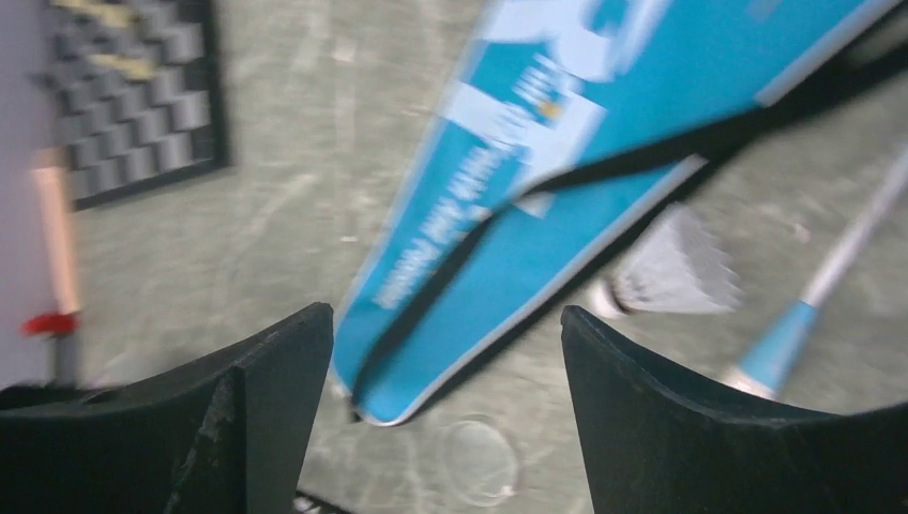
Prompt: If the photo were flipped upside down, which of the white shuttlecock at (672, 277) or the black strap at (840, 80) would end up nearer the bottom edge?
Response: the black strap

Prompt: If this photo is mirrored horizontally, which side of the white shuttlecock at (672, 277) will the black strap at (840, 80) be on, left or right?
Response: left

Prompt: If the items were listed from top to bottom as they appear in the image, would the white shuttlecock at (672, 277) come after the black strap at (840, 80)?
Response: yes

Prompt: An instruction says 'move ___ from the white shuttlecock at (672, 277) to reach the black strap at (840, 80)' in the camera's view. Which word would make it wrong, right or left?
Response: left

